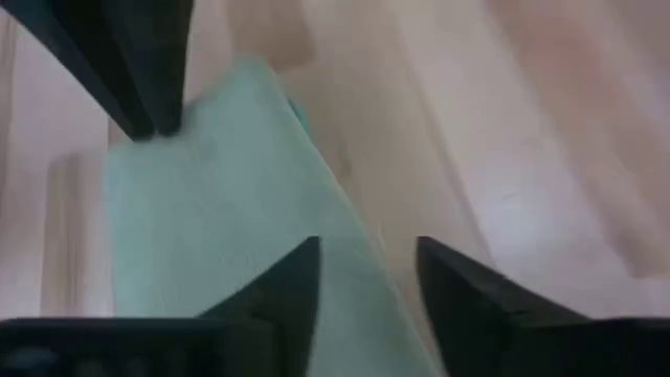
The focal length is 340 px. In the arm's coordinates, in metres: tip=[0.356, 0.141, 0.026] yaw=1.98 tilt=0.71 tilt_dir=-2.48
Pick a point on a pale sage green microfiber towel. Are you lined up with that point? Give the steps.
Pale sage green microfiber towel: at (222, 193)
Going straight down, the gripper lands at: (380, 263)
Offset right in the image ≈ -0.074 m
Offset up in the image ≈ 0.034 m
Image right, in the arm's axes = (cos(yaw), sin(yaw)) = (cos(1.98), sin(1.98)) = (-0.398, 0.917)
Image up, in the arm's axes = (-sin(yaw), cos(yaw)) = (-0.917, -0.398)
Move = offset right × image right + offset up × image up = -0.074 × (-0.398, 0.917) + 0.034 × (-0.917, -0.398) = (-0.002, -0.081) m
Goal = tip + move = (0.356, 0.141) + (-0.002, -0.081) = (0.354, 0.060) m
Length of the move = √((-0.002)² + (-0.081)²) = 0.081 m
Lined up (within 0.02 m)? 0.081 ≥ 0.02, so no
